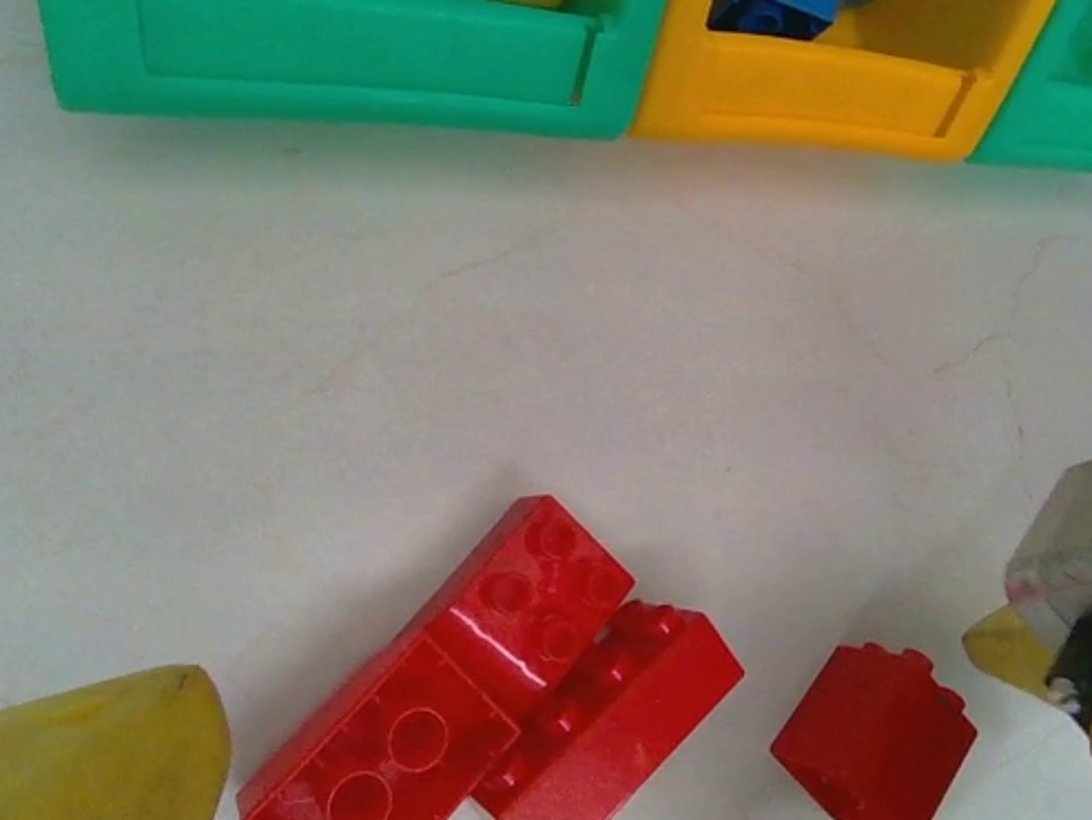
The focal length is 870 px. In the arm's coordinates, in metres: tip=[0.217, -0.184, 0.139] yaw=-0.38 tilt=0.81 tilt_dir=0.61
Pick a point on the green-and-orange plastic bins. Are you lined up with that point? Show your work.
Green-and-orange plastic bins: pixel (355, 49)
Where the gripper would land, going straight down: (414, 640)
Gap right in the image: about -0.021 m
Gap up in the image: about 0.118 m
Image right, in the arm's axes = (cos(yaw), sin(yaw)) = (cos(-0.38), sin(-0.38)) = (0.929, -0.371)
Image up, in the arm's axes = (-sin(yaw), cos(yaw)) = (0.371, 0.929)
Move = gap right * image right + gap up * image up = -0.021 * (0.929, -0.371) + 0.118 * (0.371, 0.929) = (0.024, 0.117) m
Goal = tip + move = (0.217, -0.184) + (0.024, 0.117) = (0.241, -0.067) m
Distance to move = sqrt(0.024^2 + 0.117^2) = 0.119 m
Lined up (within 0.02 m)? 0.119 >= 0.02, so no
